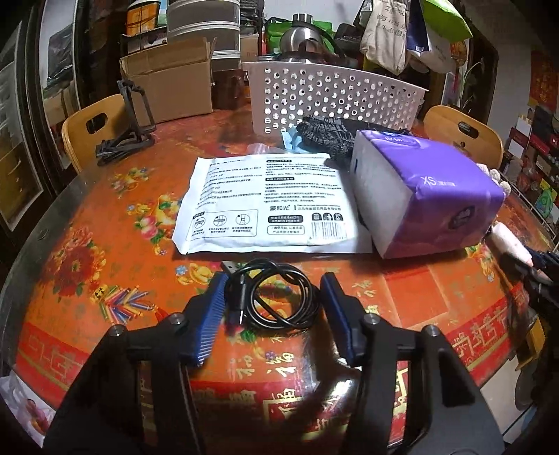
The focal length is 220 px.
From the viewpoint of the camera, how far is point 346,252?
0.502ft

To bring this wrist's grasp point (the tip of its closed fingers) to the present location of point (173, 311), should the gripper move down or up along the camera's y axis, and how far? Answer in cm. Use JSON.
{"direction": "down", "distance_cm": 2.2}

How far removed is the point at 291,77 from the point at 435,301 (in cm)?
29.0

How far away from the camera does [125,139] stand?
0.298m

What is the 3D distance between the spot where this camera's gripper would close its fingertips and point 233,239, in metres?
0.039

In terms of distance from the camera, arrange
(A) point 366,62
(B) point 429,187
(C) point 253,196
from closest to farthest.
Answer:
1. (B) point 429,187
2. (C) point 253,196
3. (A) point 366,62

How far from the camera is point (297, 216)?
0.512ft

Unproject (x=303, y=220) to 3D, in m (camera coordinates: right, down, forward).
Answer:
(0.021, -0.001, 0.154)

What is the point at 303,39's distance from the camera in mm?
386

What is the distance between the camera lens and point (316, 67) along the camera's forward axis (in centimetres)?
22.1

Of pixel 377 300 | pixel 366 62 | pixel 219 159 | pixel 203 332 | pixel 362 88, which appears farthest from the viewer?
pixel 366 62

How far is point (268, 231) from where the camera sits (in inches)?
5.87

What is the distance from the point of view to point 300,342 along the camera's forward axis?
4.16 inches

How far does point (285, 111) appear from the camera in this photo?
0.272 metres

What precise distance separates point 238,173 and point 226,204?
0.130 feet

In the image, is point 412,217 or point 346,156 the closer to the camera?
point 412,217

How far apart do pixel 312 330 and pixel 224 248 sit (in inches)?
3.13

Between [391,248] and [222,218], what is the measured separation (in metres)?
0.122

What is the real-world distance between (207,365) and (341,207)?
0.471 feet

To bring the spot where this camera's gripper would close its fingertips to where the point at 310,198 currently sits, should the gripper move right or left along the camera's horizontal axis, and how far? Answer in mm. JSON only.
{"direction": "right", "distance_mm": 29}

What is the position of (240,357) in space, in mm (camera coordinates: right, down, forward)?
(-18, 74, 99)

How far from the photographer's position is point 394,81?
223 mm

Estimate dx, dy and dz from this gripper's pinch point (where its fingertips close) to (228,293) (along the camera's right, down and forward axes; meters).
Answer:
(-0.025, 0.005, -0.017)

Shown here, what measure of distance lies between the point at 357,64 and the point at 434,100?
0.503 metres

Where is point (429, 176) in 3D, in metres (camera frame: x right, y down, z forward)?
(0.093, -0.027, 0.101)

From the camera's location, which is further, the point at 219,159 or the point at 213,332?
the point at 219,159

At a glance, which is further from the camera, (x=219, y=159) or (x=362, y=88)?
(x=362, y=88)
